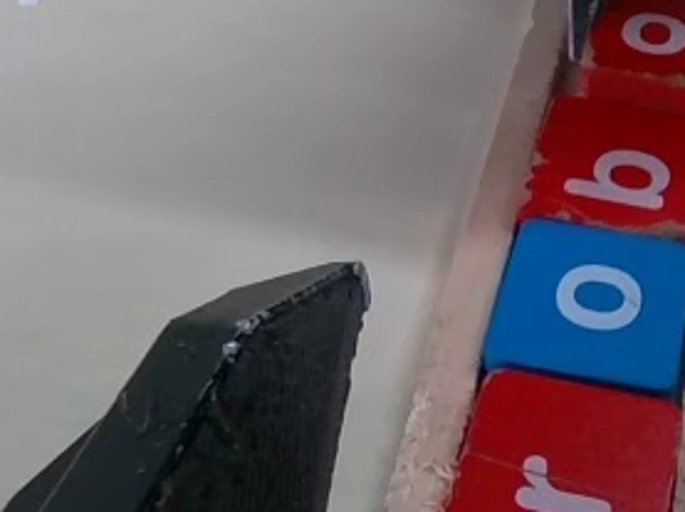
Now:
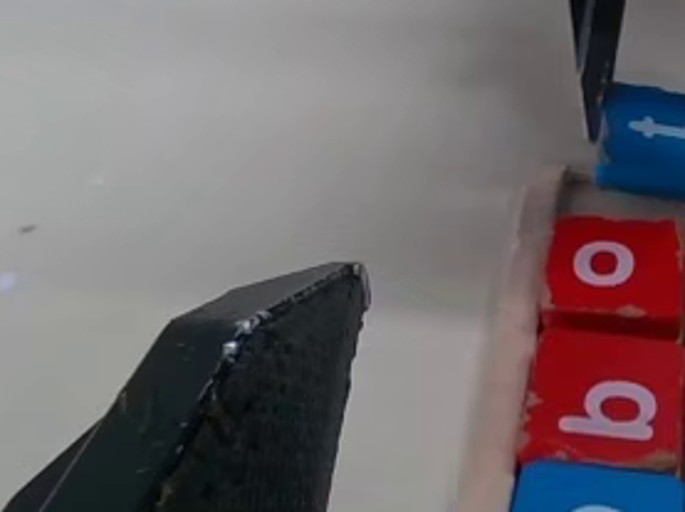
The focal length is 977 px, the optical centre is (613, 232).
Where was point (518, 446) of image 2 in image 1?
[518, 204]
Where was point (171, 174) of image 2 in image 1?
out of view
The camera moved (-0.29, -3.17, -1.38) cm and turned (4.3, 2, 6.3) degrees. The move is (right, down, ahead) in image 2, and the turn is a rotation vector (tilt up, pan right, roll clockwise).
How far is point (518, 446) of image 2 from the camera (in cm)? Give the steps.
Same point in image 1: (518, 204)
Lens distortion: small
Without the rotation = (518, 204) rotated by (-4.3, -2, -6.3) degrees = (485, 290)
Shift in y = 290 − 446 = -156 px
Pixels from centre = 290 − 232 = 58 px
Depth = (focal length × move down − pixels from centre × move ahead) / shift = (977 × (-3.17) − 58 × (-1.38)) / (-156) = (-3097.09 − (-80.04)) / (-156) = -3017.05 / (-156) = 19.3 cm
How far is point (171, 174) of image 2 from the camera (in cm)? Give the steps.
Same point in image 1: out of view, so can't triangulate
Depth ≈ 25.8 cm
